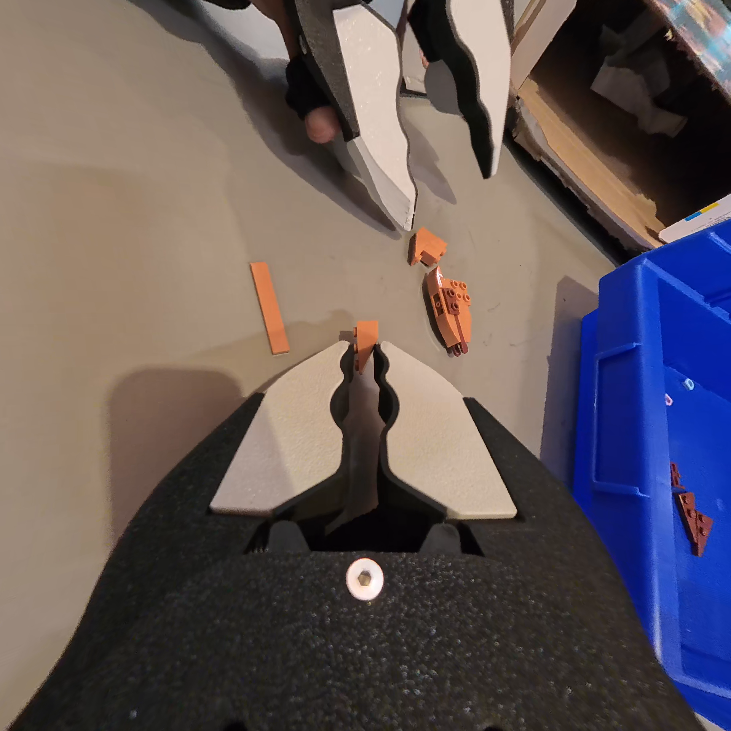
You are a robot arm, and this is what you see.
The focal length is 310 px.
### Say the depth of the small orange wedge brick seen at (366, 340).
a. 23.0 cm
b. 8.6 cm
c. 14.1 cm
c.

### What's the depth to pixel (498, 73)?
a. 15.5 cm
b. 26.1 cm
a.

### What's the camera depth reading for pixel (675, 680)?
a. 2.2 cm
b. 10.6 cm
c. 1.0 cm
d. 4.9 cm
b.

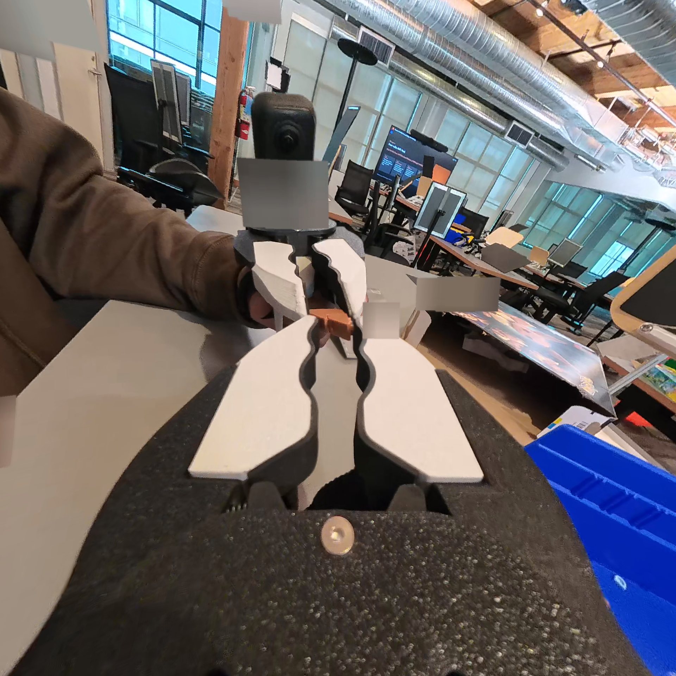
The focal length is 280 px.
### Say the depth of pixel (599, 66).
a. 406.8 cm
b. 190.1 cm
a.

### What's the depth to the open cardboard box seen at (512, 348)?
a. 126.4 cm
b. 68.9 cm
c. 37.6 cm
c.

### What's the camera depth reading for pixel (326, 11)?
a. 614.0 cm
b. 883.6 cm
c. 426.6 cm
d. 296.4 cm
c.

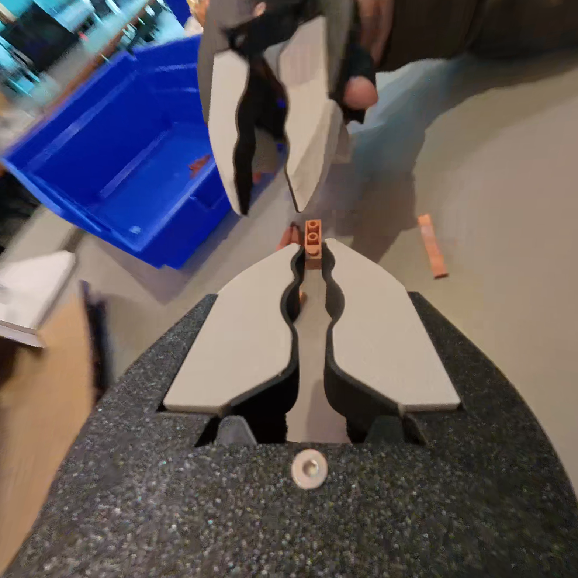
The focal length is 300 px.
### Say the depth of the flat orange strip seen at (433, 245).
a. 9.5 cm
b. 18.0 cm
b.

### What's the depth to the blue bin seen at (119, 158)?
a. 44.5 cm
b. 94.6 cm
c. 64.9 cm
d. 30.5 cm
a.

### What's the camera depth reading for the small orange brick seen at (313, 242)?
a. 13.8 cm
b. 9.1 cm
a.

